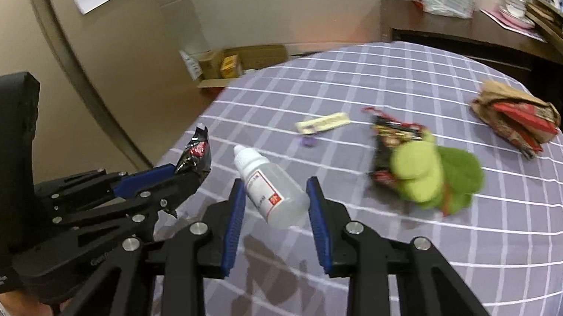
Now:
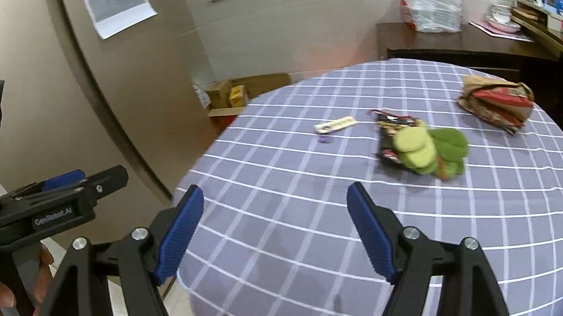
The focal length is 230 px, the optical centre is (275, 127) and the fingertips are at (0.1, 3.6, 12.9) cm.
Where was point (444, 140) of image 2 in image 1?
[454, 164]
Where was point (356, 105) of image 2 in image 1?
[350, 99]
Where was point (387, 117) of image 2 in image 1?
[388, 121]
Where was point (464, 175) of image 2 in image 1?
[470, 210]
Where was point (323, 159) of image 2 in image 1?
[303, 170]
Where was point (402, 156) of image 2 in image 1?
[400, 184]
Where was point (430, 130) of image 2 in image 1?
[438, 148]
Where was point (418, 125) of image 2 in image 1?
[425, 139]
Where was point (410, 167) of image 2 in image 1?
[409, 200]
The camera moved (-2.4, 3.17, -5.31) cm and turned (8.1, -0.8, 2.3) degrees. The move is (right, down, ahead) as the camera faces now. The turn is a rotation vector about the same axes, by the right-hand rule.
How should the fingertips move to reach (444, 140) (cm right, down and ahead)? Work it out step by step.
In image 1: (454, 164)
Lens distortion: too large to triangulate
Depth by eye ≈ 19.2 cm
Right of the camera ≈ 17.7 cm
Down from the camera ≈ 1.3 cm
Offset = (right, down, depth) − fingertips = (17.7, 1.3, 19.2) − (0.1, 3.6, 12.9) = (17.6, -2.3, 6.3) cm
Would closing now pinch that exact spot? no
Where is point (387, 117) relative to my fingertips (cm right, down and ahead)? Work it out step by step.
In image 1: (388, 121)
Lens distortion: small
With the camera's turn undone = (388, 121) rotated by (-8.1, 0.8, -2.3) degrees = (393, 149)
Disparity in y = 149 − 117 = 32 px
Pixels from centre = 149 − 127 = 22 px
Depth = (focal length × move down − pixels from centre × move ahead) / disparity = (230 × 3.17 − 22 × (-5.31)) / 32 = (729.1 − (-116.82)) / 32 = 845.92 / 32 = 26.4 cm
Right of the camera ≈ 14.2 cm
Down from the camera ≈ -1.4 cm
Offset = (right, down, depth) − fingertips = (14.2, -1.4, 26.4) − (0.1, 3.6, 12.9) = (14.1, -5.0, 13.5) cm
Would closing now pinch that exact spot? no
